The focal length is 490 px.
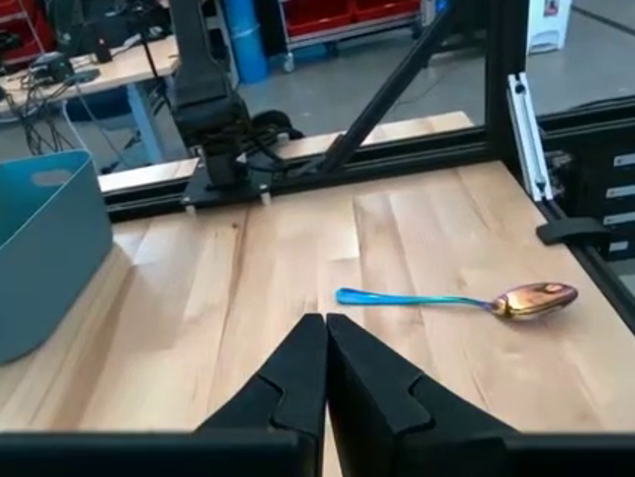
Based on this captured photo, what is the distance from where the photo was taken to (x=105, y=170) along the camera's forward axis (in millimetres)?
2936

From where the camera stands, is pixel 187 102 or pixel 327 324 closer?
pixel 327 324

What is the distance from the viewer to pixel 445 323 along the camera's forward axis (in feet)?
1.40

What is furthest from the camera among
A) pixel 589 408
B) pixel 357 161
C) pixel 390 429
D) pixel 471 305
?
pixel 357 161

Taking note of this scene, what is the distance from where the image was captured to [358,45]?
4687 millimetres

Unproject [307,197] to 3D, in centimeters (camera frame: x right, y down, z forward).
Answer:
(-1.4, -5.5, 65.2)

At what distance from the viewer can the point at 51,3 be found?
2.78m

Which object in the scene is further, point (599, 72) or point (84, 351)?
point (599, 72)

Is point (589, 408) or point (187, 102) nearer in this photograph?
point (589, 408)

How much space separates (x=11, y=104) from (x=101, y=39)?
0.58 meters

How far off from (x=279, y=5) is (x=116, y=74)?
2.62 meters

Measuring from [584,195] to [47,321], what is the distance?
0.68 meters

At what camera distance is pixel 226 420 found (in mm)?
60

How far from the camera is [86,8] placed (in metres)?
2.70

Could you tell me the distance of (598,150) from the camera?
640 mm

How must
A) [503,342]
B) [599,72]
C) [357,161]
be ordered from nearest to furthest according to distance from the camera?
[503,342] < [357,161] < [599,72]

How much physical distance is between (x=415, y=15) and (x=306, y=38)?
98.7 centimetres

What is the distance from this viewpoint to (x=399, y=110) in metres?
3.21

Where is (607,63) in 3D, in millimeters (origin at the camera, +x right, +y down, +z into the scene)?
(1840, -1110, 3248)

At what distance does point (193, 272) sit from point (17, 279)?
0.597ft

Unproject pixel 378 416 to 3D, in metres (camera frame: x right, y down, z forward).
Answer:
(0.008, 0.024, 0.066)

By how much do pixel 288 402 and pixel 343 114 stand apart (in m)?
3.31

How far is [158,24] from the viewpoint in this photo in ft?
8.57
